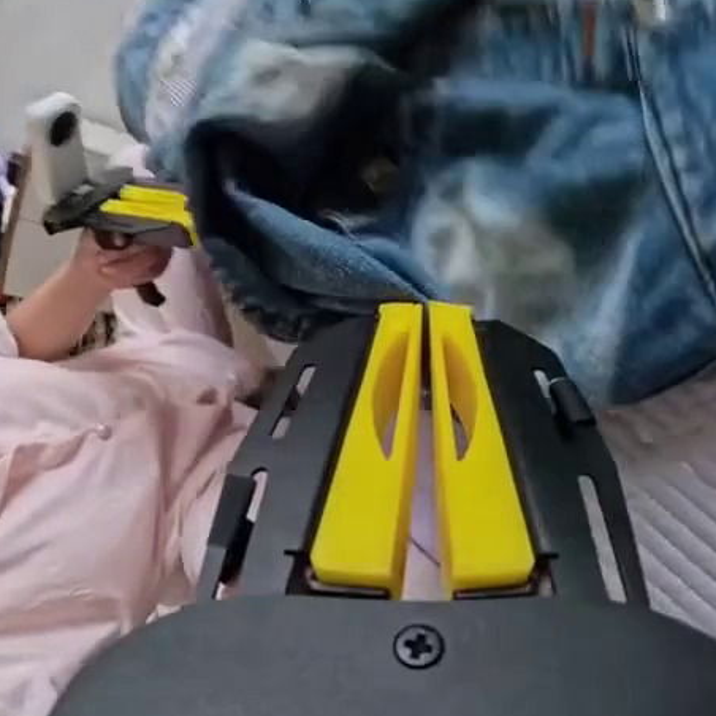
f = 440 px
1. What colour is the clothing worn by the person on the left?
The person's clothing is pale pink.
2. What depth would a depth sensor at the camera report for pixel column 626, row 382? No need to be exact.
13 cm
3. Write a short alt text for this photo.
A hand-held gripper reaches towards a piece of blue denim while a person in pink holds a second gripper to the left.
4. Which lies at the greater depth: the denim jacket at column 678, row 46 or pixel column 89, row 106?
Pixel column 89, row 106
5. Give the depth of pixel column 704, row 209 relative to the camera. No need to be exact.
11 cm
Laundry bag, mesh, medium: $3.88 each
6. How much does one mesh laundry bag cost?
$3.88
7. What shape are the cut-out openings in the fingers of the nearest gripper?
They are elongated ovals with pointed ends.
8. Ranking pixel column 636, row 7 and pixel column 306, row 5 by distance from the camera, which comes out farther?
Pixel column 306, row 5
